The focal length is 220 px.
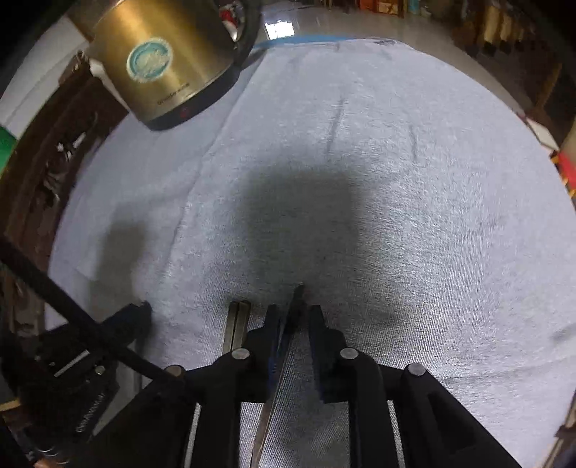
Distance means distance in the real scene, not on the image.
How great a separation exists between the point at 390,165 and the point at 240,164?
11.5cm

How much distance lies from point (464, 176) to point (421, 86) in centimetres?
12.3

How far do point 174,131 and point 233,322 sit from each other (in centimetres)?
22.4

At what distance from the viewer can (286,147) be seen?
159 millimetres

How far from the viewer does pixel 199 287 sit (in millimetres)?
144

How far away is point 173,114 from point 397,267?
267 mm

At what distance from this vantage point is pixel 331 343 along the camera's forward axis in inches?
3.42

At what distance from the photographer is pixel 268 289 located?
134mm

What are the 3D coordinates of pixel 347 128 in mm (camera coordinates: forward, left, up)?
(153, -46, 101)

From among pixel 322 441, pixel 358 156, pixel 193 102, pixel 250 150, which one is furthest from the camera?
pixel 193 102

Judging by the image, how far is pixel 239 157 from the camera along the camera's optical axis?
166 millimetres

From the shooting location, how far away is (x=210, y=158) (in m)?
0.174

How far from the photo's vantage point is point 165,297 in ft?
0.487

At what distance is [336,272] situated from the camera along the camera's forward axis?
0.128 m

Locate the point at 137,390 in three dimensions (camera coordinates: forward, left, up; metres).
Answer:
(0.133, 0.137, -0.122)

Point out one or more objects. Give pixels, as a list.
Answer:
- chopstick (277,374)

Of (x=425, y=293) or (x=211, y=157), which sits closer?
(x=425, y=293)

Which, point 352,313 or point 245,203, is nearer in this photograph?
point 352,313
